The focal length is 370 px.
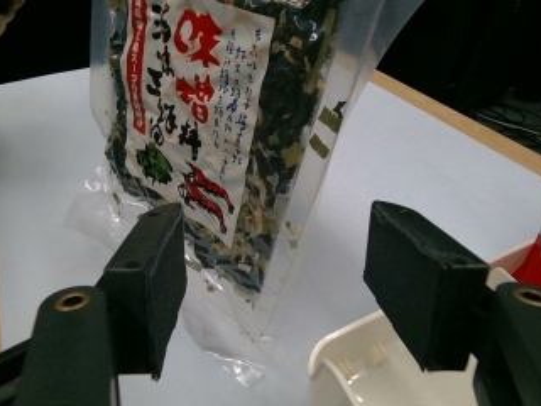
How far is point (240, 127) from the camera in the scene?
189 mm

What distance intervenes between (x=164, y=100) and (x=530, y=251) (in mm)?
258

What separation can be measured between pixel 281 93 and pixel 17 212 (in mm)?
290

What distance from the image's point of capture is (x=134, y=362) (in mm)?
70

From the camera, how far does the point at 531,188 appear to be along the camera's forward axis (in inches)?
15.26

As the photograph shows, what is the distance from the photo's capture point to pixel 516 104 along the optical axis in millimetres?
1953

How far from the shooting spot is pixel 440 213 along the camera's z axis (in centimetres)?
35.0

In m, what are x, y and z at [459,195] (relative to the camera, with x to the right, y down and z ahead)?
(0.183, -0.007, 0.371)

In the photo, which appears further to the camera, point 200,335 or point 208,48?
point 200,335

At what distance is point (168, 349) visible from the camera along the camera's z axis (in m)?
0.24

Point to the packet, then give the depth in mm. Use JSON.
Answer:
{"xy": [217, 134], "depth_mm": 200}

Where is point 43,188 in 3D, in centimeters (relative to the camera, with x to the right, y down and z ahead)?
(-22.6, -1.4, 34.8)

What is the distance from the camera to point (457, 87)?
5.254 ft

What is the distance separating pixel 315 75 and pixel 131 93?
0.13 m

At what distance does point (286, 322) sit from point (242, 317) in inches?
1.21

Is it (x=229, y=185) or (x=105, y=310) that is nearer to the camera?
(x=105, y=310)

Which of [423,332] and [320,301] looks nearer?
[423,332]

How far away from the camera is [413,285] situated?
80mm
